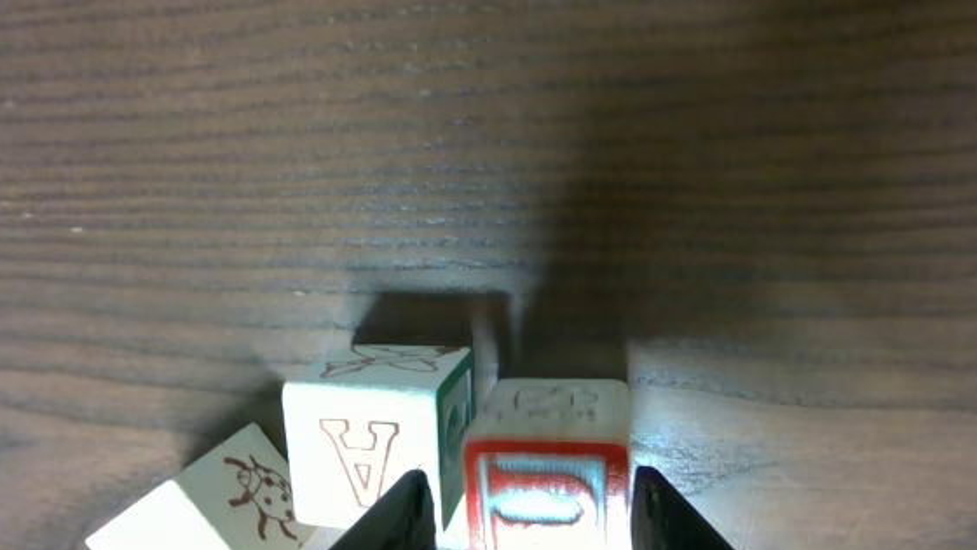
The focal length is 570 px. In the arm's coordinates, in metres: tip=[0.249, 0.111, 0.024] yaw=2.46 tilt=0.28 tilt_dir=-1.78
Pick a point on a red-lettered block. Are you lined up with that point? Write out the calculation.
Red-lettered block: at (546, 453)
Going straight down, the gripper lands at: (526, 502)
Gap right in the picture ≈ 0.003 m
Gap up in the picture ≈ 0.009 m
Picture right, in the arm's axes = (cos(yaw), sin(yaw)) = (cos(2.46), sin(2.46)) = (-0.777, 0.630)
Picture up, in the arm's axes = (-sin(yaw), cos(yaw)) = (-0.630, -0.777)
Move = gap right × picture right + gap up × picture up = 0.003 × (-0.777, 0.630) + 0.009 × (-0.630, -0.777) = (-0.008, -0.005) m
Goal = tip + move = (0.249, 0.111) + (-0.008, -0.005) = (0.241, 0.106) m
Distance to move = √((-0.008)² + (-0.005)²) = 0.009 m
Lined up (within 0.02 m)? 0.009 < 0.02, so yes
